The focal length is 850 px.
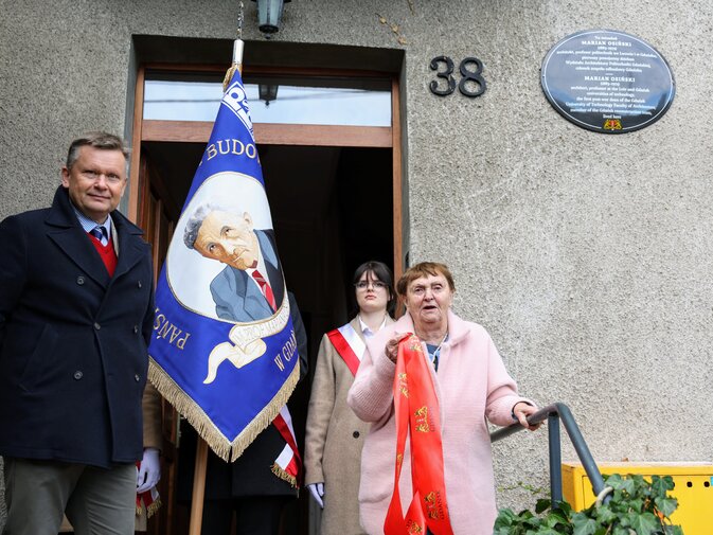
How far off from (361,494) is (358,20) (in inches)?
115

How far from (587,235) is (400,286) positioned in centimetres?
167

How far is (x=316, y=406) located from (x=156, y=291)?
100 cm

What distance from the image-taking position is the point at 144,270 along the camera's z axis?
10.5ft

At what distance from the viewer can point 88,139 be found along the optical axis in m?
3.16

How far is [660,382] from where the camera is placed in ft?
15.6

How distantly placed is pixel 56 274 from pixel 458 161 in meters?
2.68

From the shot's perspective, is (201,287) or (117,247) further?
(201,287)

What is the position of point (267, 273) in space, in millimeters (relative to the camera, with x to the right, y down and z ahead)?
(-453, 32, 4324)

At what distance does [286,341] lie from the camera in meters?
4.27

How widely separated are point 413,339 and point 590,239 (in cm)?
205

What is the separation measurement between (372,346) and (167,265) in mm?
1281

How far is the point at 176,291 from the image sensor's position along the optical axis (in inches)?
164

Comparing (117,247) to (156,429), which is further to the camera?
(156,429)

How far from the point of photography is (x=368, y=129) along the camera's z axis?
5.29 meters

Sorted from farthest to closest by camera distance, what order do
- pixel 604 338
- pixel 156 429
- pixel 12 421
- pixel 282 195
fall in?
pixel 282 195, pixel 604 338, pixel 156 429, pixel 12 421

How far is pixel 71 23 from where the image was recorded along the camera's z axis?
4869 millimetres

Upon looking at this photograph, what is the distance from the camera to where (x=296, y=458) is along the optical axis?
13.7 ft

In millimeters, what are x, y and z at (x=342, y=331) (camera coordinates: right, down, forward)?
(-74, 340, 4554)

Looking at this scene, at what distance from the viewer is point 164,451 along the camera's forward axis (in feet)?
15.5

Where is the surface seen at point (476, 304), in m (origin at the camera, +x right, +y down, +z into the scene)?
(0.67, 0.21, 4.77)

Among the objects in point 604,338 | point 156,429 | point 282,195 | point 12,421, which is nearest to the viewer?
point 12,421

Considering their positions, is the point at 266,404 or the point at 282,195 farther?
the point at 282,195
